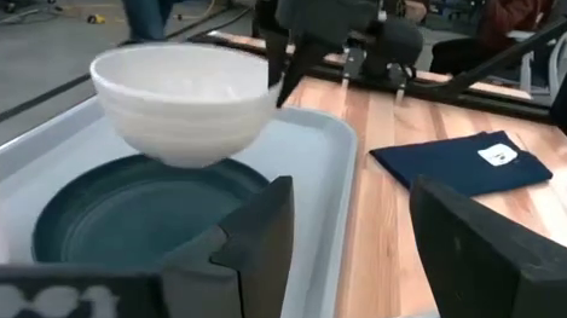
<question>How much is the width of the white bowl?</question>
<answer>11.9 centimeters</answer>
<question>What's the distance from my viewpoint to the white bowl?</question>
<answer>25.4 centimeters</answer>
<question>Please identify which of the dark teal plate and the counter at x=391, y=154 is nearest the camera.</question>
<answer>the dark teal plate</answer>
